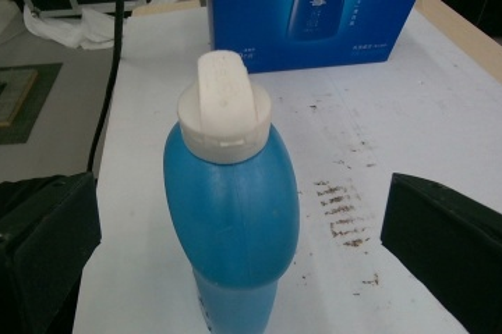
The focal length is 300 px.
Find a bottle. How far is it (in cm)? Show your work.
Location: (230, 191)
Endpoints: (171, 210), (293, 176)
Apparent span = √((293 - 171)² + (210 - 176)²) = 127 px
True span ≈ 4.8 cm
Depth = focal length × true span / apparent span = 300 × 4.8 / 127 = 11.3 cm
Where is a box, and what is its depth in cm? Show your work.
Location: (286, 34)
Endpoints: (211, 36), (396, 36)
Apparent span = 396 - 211 = 185 px
True span ≈ 24.5 cm
Depth = focal length × true span / apparent span = 300 × 24.5 / 185 = 39.7 cm
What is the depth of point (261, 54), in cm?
40.3
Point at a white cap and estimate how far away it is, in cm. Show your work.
Location: (225, 105)
Endpoints: (224, 52), (224, 163)
Apparent span = 163 - 52 = 111 px
True span ≈ 3.8 cm
Depth = focal length × true span / apparent span = 300 × 3.8 / 111 = 10.3 cm
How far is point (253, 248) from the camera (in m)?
0.106
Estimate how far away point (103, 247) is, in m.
0.274
